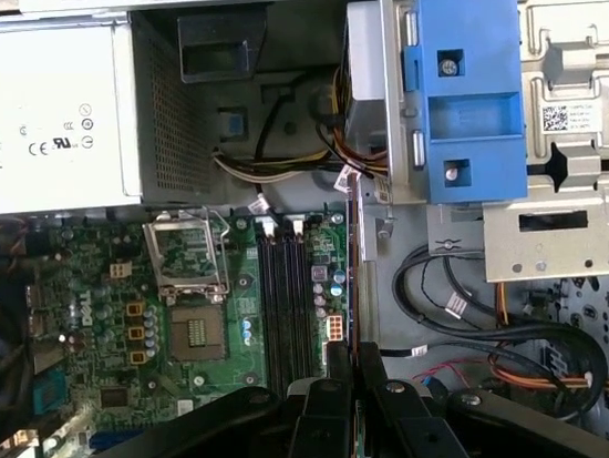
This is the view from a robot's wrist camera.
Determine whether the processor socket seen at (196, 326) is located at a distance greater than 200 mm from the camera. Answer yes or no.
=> Yes
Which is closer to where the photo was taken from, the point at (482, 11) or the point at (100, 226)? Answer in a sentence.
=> Of the point at (482, 11) and the point at (100, 226), nearest the camera position is the point at (482, 11).
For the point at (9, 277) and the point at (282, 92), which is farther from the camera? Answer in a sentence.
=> In terms of distance to the camera, between the point at (9, 277) and the point at (282, 92) the larger belongs to the point at (282, 92).
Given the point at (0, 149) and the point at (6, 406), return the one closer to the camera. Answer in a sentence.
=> In the comparison between the point at (0, 149) and the point at (6, 406), the closer to the camera is the point at (0, 149).
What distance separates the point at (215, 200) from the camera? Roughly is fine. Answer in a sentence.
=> The camera is separated from the point at (215, 200) by 309 mm.
